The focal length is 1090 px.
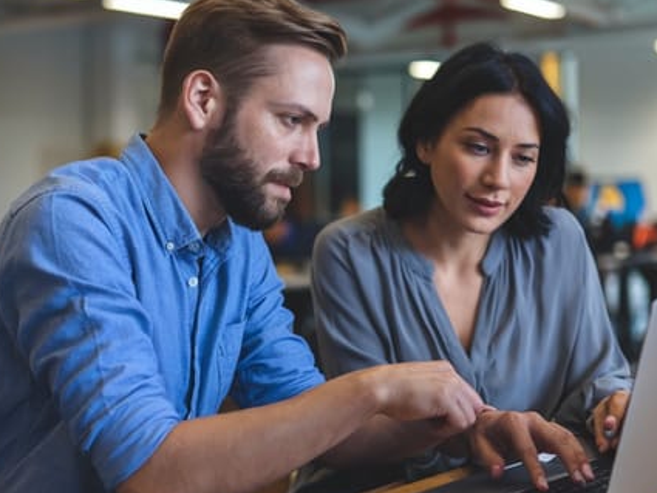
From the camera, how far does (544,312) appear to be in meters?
1.91

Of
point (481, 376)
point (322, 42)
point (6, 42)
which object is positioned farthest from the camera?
point (6, 42)

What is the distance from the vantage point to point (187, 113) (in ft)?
4.40

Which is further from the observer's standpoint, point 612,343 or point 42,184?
point 612,343

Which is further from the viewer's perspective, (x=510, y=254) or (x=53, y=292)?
(x=510, y=254)

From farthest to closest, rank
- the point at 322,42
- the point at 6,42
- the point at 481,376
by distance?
the point at 6,42 > the point at 481,376 > the point at 322,42

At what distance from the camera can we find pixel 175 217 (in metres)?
1.34

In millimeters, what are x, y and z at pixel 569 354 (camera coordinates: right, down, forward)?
(423, 190, 1896)

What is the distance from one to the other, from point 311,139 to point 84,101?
12614 millimetres

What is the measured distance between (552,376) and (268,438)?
35.6 inches

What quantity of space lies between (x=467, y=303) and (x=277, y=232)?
19.5 ft

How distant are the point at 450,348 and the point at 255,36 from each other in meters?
0.75

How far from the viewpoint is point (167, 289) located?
1324mm

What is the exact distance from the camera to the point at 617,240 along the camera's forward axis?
9183 mm

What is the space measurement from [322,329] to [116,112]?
11.8m

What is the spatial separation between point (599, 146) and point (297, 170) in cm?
1260

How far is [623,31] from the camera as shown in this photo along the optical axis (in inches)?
472

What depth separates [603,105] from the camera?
43.9ft

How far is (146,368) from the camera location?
1141 mm

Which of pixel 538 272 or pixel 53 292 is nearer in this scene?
pixel 53 292

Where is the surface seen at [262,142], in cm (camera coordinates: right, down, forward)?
(-8, -13, 132)

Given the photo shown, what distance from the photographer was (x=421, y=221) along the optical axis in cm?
201

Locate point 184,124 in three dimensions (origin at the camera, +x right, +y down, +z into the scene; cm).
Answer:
(-18, -15, 136)
